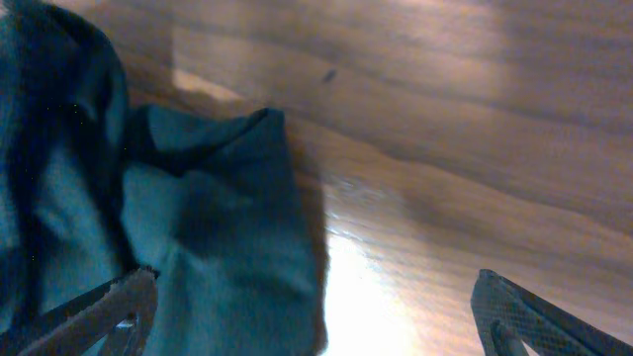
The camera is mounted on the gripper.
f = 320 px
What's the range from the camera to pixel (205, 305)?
Maybe 12.8 cm.
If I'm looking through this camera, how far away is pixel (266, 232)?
12.8 cm, roughly.
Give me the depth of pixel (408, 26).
Approximately 12.5 cm.
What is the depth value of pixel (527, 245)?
It's about 12.3 cm away.
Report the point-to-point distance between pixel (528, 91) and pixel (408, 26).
5.2 cm
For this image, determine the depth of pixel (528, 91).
Its depth is about 12.0 cm.
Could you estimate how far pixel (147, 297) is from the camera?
That's 9.1 cm.
